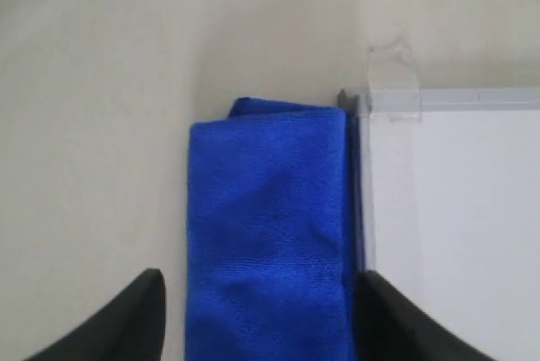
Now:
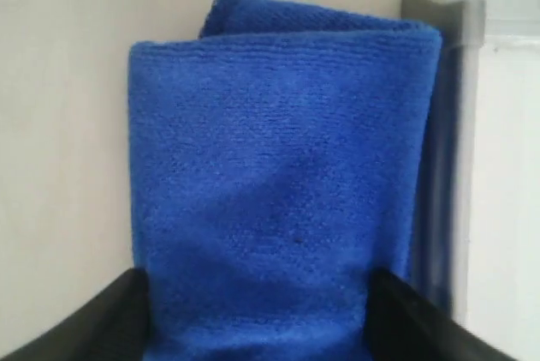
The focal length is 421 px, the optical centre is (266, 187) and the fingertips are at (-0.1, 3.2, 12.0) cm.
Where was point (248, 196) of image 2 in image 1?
[250, 196]
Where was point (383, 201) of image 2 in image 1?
[323, 196]
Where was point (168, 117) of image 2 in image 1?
[210, 158]
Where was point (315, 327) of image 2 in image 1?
[286, 268]
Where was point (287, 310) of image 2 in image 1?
[270, 256]
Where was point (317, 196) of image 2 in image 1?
[286, 194]
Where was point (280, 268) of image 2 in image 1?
[266, 233]
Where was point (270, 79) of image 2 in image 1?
[262, 136]
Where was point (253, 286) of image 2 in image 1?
[251, 244]
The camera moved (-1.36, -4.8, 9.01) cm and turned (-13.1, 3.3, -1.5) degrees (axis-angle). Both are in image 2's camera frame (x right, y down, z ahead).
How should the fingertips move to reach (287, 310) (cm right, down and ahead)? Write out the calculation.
Match in image 1: (270, 256)
Lens distortion: small
Without the rotation = (270, 256) rotated by (13.1, -3.3, 1.5) degrees = (245, 159)
Parallax in y = 159 − 310 = -151 px
Pixels from centre = 159 − 187 = -28 px
Depth = (focal length × move down − pixels from centre × move ahead) / parallax = (421 × (-4.8) − (-28) × 9.01) / (-151) = (-2020.8 − (-252.28)) / (-151) = -1768.52 / (-151) = 11.7 cm
Right of the camera = (x − centre x) × depth / focal length = (287 − 266) × 11.7 / 421 = 0.6 cm
Down from the camera = (y − centre y) × depth / focal length = (310 − 187) × 11.7 / 421 = 3.4 cm
From the fingertips = (right, down, depth) − fingertips = (0.6, 3.4, 11.7) − (-0.1, 3.2, 12.0) = (0.7, 0.2, -0.3) cm
Would closing now pinch that exact spot? yes
